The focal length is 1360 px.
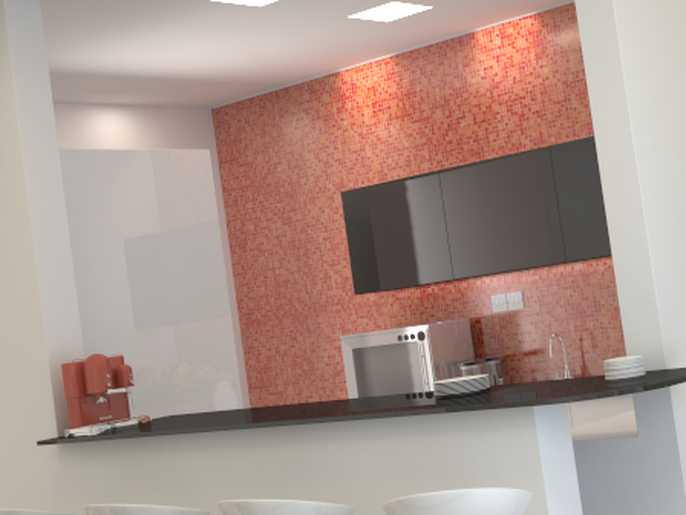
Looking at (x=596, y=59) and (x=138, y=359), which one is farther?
(x=138, y=359)

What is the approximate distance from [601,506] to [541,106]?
354 centimetres

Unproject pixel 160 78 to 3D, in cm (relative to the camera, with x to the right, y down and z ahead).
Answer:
(-114, -112, 861)

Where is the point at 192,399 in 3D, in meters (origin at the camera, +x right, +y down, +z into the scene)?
(-0.74, 0.70, 6.86)

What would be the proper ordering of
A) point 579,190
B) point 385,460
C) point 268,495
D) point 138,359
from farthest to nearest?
1. point 579,190
2. point 138,359
3. point 268,495
4. point 385,460

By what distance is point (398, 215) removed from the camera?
830 cm

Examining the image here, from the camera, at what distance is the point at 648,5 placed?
495 cm

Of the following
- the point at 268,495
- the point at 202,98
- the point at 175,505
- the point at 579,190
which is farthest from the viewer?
the point at 202,98

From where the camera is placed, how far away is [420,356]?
806 cm

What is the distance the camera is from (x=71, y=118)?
901 centimetres

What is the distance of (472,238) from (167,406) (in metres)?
2.16

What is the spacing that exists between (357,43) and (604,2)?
11.8ft

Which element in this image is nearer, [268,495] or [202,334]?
[268,495]

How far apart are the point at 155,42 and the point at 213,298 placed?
152 centimetres

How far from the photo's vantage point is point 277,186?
31.1ft

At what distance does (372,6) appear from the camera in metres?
7.32

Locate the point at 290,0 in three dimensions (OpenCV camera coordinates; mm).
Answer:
(-266, -1312, 6966)

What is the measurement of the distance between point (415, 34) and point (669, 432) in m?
4.07

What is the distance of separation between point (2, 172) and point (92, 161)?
0.50 m

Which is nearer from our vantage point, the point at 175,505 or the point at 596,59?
the point at 596,59

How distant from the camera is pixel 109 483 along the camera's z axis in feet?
19.2

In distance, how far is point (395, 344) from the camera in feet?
27.0

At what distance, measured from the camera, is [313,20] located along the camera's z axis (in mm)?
7488
